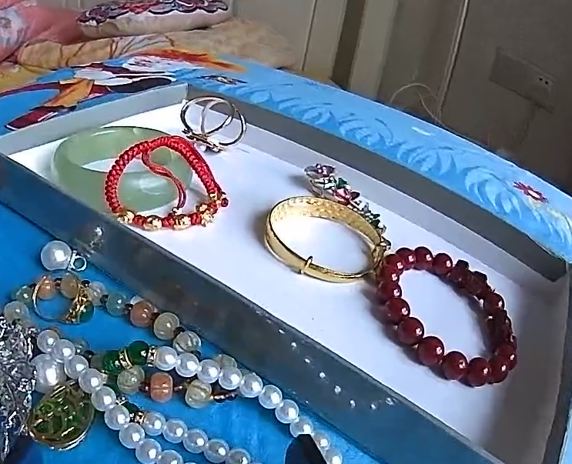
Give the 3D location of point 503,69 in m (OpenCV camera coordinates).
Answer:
(0.548, -0.412, 1.038)

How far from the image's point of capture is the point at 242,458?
13.0cm

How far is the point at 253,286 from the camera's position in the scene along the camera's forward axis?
0.204 metres

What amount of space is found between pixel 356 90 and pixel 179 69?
2.561ft

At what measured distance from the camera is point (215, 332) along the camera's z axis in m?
0.166

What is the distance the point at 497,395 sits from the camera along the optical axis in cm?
18.2

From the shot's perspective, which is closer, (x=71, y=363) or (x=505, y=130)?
(x=71, y=363)

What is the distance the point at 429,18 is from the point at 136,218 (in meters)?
1.100

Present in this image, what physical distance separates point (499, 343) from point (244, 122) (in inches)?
8.02

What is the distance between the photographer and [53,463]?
116 millimetres

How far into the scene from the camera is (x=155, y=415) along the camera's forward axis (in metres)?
0.135

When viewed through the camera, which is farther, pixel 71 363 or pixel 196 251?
pixel 196 251

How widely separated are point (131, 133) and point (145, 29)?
835 mm

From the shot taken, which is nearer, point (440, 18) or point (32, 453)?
point (32, 453)

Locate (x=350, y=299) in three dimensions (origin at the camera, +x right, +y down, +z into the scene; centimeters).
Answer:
(2.9, 2.9, 21.2)

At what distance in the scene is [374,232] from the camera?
0.820ft

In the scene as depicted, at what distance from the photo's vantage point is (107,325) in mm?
168

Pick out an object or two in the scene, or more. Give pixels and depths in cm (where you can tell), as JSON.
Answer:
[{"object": "green pendant", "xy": [61, 421], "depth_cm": 12.3}, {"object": "shallow white tray", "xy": [238, 313], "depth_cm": 15.5}, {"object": "pearl necklace", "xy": [148, 452]}]
